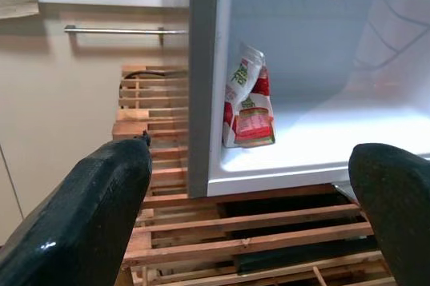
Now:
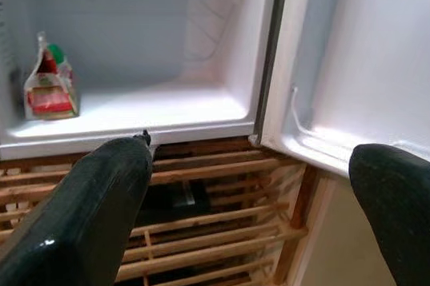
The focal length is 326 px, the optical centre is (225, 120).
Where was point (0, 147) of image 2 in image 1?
[210, 182]
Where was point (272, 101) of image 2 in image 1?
out of view
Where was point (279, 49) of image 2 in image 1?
out of view
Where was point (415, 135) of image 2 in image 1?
out of view
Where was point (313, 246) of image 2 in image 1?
out of view
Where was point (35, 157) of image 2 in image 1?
[239, 193]
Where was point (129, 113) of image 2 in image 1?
[325, 138]
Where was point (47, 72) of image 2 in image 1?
[255, 92]
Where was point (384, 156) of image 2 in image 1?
on the gripper
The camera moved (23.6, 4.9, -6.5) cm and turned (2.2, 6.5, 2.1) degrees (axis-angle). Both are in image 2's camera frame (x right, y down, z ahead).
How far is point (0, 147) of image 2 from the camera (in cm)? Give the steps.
Match in image 1: (210, 182)
Lens distortion: small
Without the rotation = (210, 182) rotated by (-2.2, -6.5, -2.1) degrees = (175, 197)
Disparity in x = 175 - 0 = 175 px
Pixels from centre = 175 - 225 = -50 px
Depth = (focal length * move right - pixels from centre * move ahead) / disparity = (326 * 23.6 - (-50) * (-6.5)) / 175 = (7693.6 - 325) / 175 = 7368.6 / 175 = 42.1 cm
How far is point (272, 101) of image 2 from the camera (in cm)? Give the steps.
Match in image 1: out of view, so can't triangulate
Depth: about 47.0 cm
